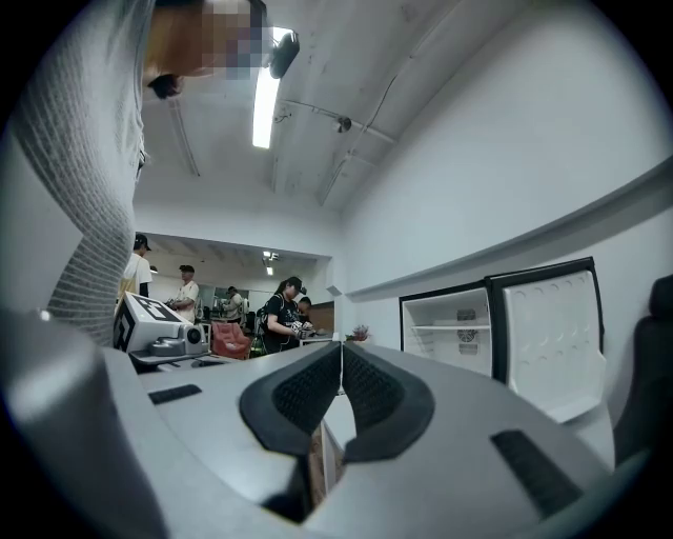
Estimate the camera's range to the shelf at <454, 327>.
~1.5ft.
Straight-line distance, the spot at pixel <253, 183> to the shelf at <454, 327>?
~11.1ft.
Where along the depth axis is the spot at pixel <291, 222>, counting from the camera?
~8.8ft.
How far is the spot at pixel <253, 183> from where the picture was taken?
~8.4ft.
